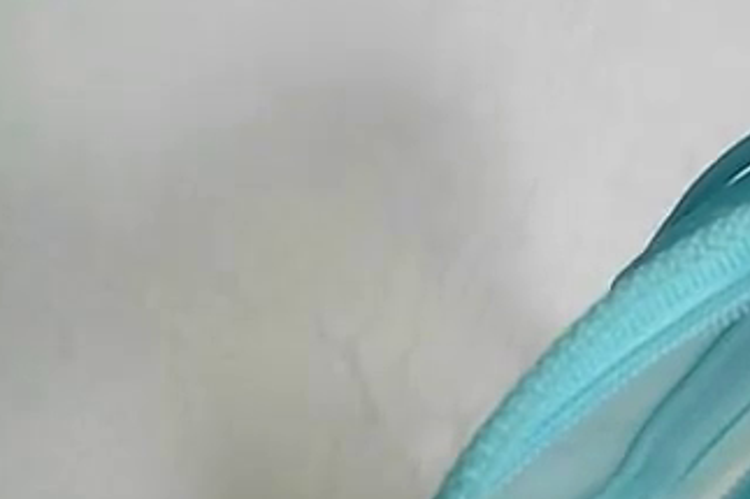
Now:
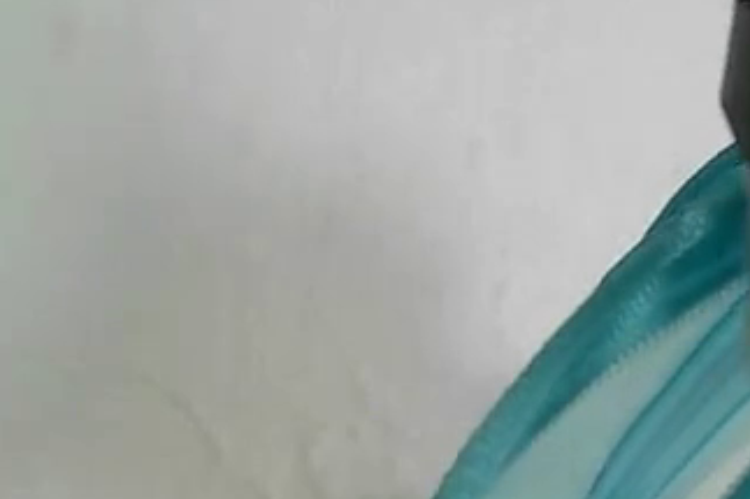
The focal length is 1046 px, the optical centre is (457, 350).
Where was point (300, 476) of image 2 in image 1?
[442, 444]
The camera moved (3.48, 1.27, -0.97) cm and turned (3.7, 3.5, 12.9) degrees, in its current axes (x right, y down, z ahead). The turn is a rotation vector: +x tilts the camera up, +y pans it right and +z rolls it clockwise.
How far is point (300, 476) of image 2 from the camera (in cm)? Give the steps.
Match in image 1: (442, 444)
Lens distortion: small
Without the rotation = (442, 444) rotated by (-3.7, -3.5, -12.9) degrees = (407, 521)
Shift in x = 407 - 300 = 107 px
Pixels from centre = 407 - 457 = -50 px
Depth = (focal length · move right - pixels from centre · move ahead) / shift = (1046 · 3.48 - (-50) · (-0.97)) / 107 = (3640.08 - 48.5) / 107 = 3591.58 / 107 = 33.6 cm
